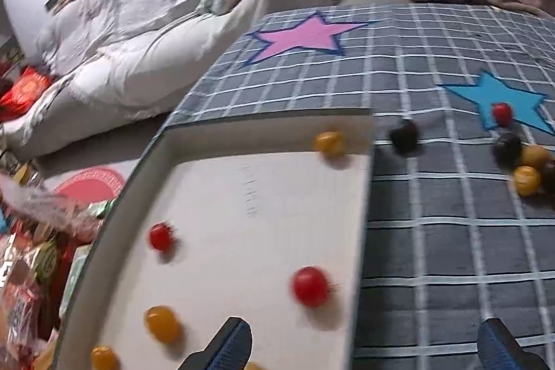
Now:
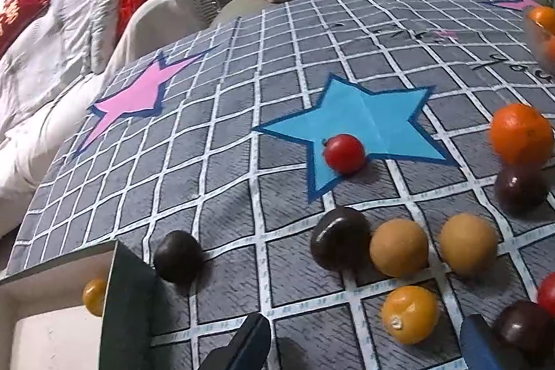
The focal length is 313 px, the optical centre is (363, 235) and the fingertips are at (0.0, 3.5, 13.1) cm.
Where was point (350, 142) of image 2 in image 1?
[507, 108]
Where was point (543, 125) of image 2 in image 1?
out of view
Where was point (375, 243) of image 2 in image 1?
[528, 152]
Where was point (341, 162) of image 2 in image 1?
[501, 117]
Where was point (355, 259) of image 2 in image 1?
[511, 161]
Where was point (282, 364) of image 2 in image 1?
[474, 198]
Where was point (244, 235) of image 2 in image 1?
[443, 137]
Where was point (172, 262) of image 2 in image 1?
[403, 136]
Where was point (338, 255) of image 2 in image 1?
[504, 157]
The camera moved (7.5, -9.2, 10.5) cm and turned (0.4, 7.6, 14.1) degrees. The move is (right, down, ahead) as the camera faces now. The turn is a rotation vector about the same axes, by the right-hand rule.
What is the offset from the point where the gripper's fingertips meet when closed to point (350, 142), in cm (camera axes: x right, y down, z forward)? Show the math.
Same point in image 1: (507, 108)
Lens distortion: too large to triangulate
Depth by eye: about 16.2 cm
Right of the camera: about -0.7 cm
Down from the camera: about -5.0 cm
Offset = (right, down, depth) - fingertips = (-0.7, -5.0, 16.2) - (0.0, 3.5, 13.1) = (-0.7, -8.5, 3.1) cm
Would the fingertips close on that exact spot? no
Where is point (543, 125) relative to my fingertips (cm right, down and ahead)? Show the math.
Same point in image 1: out of view, so can't triangulate
Depth by eye: about 14.3 cm
Right of the camera: about 9.8 cm
Down from the camera: about -6.0 cm
Offset = (right, down, depth) - fingertips = (9.8, -6.0, 14.3) - (0.0, 3.5, 13.1) = (9.8, -9.5, 1.2) cm
Would the fingertips close on that exact spot? no
